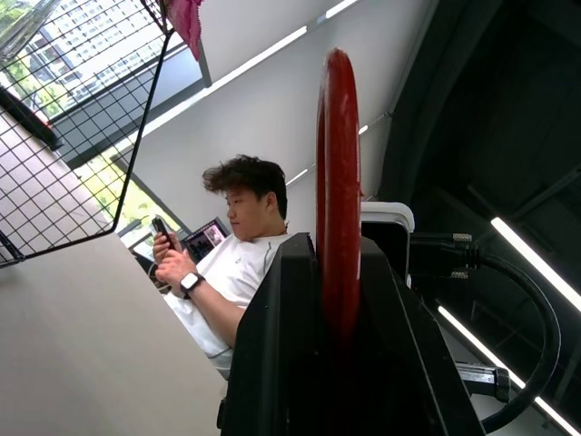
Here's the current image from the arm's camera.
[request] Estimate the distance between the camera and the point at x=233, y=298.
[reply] 946 mm
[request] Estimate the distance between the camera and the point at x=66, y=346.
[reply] 255 mm
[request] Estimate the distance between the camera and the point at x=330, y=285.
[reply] 64 mm
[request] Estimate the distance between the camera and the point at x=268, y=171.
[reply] 984 mm
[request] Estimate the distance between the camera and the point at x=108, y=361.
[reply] 289 mm
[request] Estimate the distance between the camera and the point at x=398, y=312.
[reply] 63 mm
